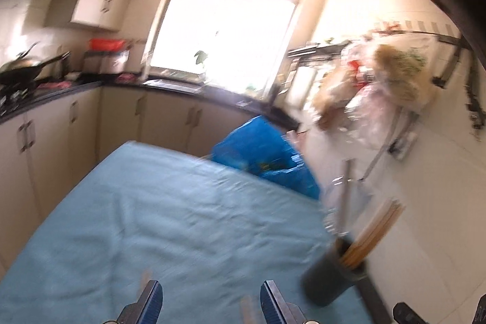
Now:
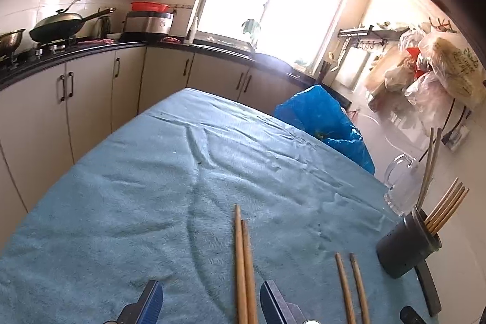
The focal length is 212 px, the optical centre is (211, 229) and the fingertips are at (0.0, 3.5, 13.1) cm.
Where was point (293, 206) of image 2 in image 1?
[201, 260]
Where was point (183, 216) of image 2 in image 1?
[105, 281]
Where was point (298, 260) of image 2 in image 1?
[199, 309]
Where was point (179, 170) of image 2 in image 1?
[104, 240]
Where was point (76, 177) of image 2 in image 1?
[30, 253]
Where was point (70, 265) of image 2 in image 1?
[32, 322]
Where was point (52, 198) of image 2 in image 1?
[15, 272]
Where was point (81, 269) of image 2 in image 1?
out of view
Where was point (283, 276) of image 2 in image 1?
out of view
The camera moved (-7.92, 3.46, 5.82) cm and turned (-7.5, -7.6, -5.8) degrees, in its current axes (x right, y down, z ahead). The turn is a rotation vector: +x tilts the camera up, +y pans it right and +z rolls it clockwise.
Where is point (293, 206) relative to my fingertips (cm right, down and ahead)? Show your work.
Same point in image 1: (201, 260)
Lens distortion: too large to triangulate
Estimated depth ≈ 25.9 cm
Right of the camera ≈ 10.7 cm
Down from the camera ≈ -3.1 cm
From the fingertips = (right, down, depth) − fingertips = (10.7, -3.1, 25.9) − (0.0, 3.5, 13.1) = (10.7, -6.6, 12.8) cm
If I closed now, would that point be between the fingertips? no
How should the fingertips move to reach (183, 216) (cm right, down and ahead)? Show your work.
Same point in image 1: (105, 281)
Lens distortion: too large to triangulate
Estimated depth ≈ 19.8 cm
Right of the camera = (x − centre x) × depth / focal length = (183 − 211) × 19.8 / 212 = -2.6 cm
Down from the camera = (y − centre y) × depth / focal length = (216 − 229) × 19.8 / 212 = -1.2 cm
From the fingertips = (right, down, depth) − fingertips = (-2.6, -1.2, 19.8) − (0.0, 3.5, 13.1) = (-2.6, -4.7, 6.7) cm
If I closed now, would that point be between the fingertips? no
